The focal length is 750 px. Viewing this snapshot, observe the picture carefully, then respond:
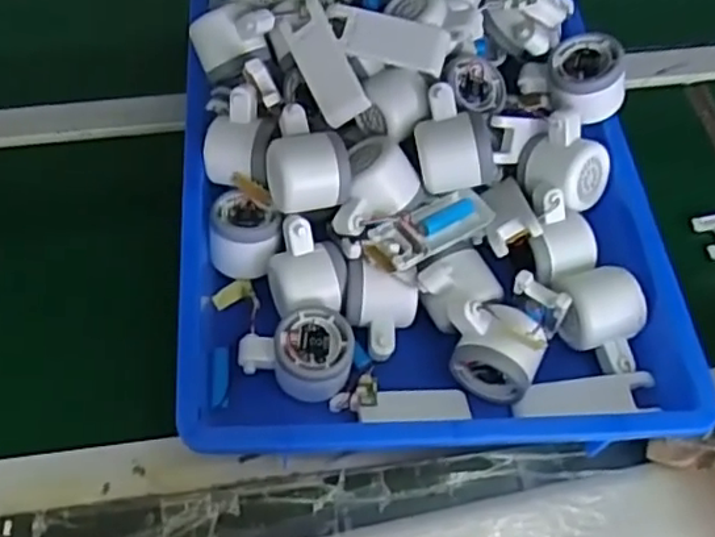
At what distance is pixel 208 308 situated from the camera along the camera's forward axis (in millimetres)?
594

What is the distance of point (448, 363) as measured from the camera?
0.583m

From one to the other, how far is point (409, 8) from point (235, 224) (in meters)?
0.232

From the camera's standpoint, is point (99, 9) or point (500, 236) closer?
point (500, 236)

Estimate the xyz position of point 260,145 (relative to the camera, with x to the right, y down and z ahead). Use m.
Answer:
(-0.077, -0.098, 0.589)

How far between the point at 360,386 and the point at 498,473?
0.388ft

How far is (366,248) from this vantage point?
577 mm

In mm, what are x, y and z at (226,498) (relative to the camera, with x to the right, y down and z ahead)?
(-94, 165, 533)

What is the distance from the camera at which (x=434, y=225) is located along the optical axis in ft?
1.944

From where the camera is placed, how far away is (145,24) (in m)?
0.876

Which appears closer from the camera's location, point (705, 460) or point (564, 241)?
point (705, 460)

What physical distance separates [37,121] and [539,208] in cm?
46.3

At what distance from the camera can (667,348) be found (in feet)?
1.865

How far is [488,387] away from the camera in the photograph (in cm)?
57.0

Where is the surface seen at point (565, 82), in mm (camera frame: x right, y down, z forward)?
(169, -152, 626)

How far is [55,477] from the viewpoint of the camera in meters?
0.522

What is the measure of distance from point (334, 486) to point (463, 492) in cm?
9.3

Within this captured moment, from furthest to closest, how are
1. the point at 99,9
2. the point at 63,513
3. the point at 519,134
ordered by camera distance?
the point at 99,9 > the point at 519,134 > the point at 63,513

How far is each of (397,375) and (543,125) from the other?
24.0 centimetres

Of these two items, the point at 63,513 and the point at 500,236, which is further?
the point at 500,236

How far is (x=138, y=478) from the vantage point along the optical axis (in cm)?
53.1

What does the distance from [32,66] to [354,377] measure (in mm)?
553

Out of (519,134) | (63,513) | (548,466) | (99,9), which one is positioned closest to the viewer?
(63,513)
